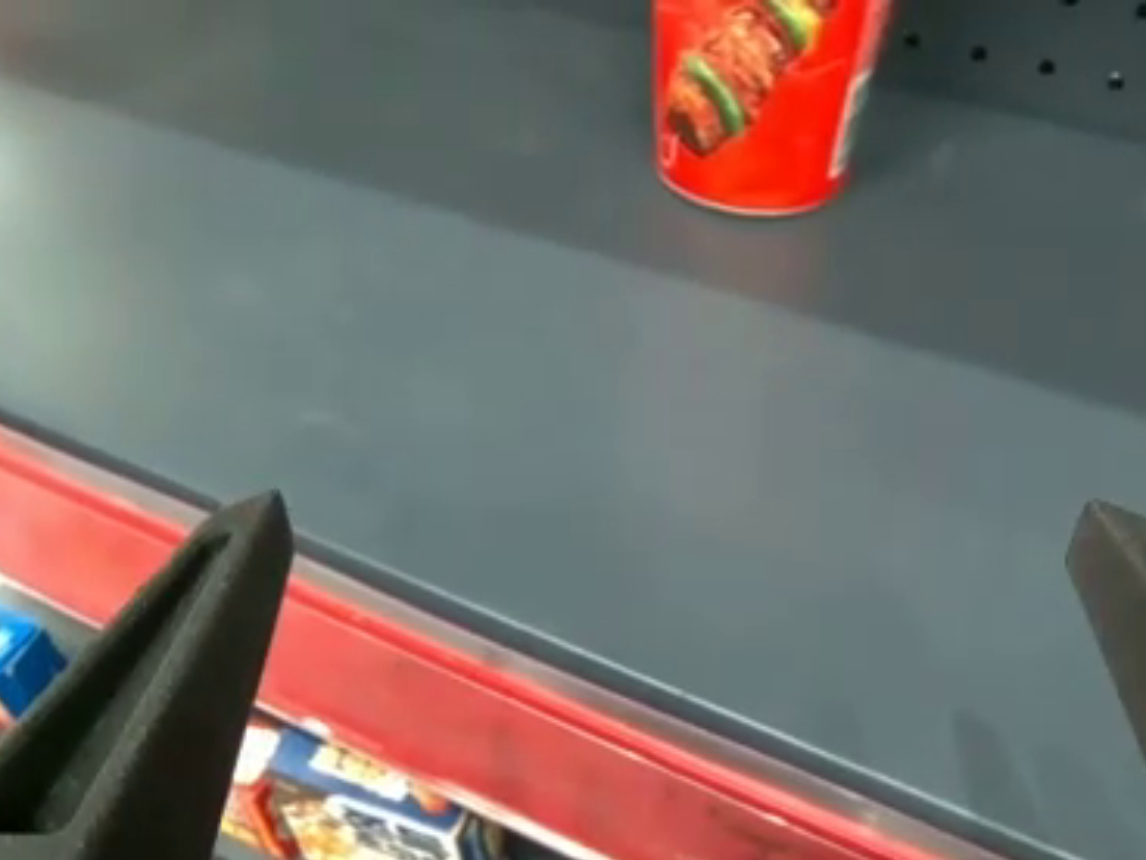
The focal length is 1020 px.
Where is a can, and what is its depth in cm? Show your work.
Position in the image: (761, 60)
Opposite edges: (655, 107), (861, 107)
Size in pixels = 861 - 655 = 206 px
Actual size: about 6.3 cm
Distance from the camera = focal length * actual size / size in pixels = 1020 * 6.3 / 206 = 31.2 cm
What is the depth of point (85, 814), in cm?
7.6
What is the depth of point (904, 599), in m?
0.233
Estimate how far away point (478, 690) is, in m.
0.225
